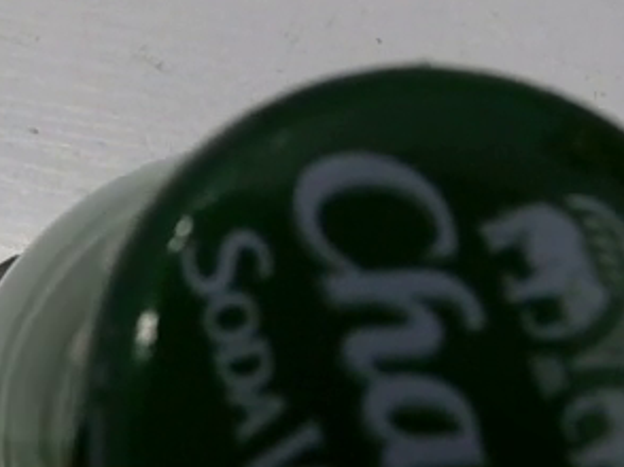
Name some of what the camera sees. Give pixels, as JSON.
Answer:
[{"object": "cap", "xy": [448, 389]}]

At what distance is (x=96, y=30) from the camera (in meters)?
0.21

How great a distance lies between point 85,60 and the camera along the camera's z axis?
0.21m

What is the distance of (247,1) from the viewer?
0.22 m

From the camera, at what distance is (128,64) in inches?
8.17

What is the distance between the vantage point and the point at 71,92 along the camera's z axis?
0.20 m

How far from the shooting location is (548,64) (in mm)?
231

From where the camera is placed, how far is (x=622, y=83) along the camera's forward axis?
233 mm

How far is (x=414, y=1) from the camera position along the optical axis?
0.23 m
